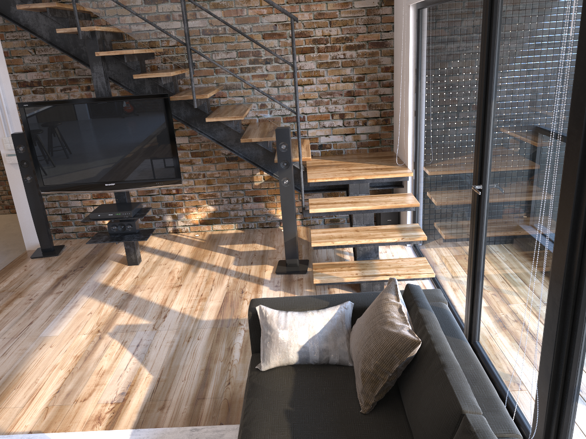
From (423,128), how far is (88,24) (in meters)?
3.19

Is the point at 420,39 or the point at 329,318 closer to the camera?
the point at 329,318

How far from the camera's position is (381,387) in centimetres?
206

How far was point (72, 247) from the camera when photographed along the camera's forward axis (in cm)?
520

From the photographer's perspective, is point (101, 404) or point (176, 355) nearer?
point (101, 404)

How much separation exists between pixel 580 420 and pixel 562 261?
0.61 metres

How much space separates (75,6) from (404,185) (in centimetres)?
303

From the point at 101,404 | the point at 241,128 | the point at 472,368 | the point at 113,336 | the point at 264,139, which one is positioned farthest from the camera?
the point at 241,128

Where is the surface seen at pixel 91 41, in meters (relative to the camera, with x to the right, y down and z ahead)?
(-1.58, -1.46, 3.98)

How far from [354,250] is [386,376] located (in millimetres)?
2263

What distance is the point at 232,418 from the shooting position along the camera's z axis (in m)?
2.64

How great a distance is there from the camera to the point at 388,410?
6.88 feet

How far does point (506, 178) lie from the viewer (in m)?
2.47

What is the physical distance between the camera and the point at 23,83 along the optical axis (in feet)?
16.0

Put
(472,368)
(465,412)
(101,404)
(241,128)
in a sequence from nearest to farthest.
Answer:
(465,412) → (472,368) → (101,404) → (241,128)

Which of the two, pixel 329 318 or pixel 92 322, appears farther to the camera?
pixel 92 322

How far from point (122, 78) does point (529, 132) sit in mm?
3453

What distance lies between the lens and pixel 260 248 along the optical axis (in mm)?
4838

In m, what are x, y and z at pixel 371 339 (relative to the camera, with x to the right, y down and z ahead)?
(0.33, 0.47, 2.13)

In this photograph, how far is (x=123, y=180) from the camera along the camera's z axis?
4230 mm

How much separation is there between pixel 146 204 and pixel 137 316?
1837 millimetres

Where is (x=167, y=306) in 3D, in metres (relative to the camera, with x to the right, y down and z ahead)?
(-0.95, 0.60, 3.85)

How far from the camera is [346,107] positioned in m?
4.93
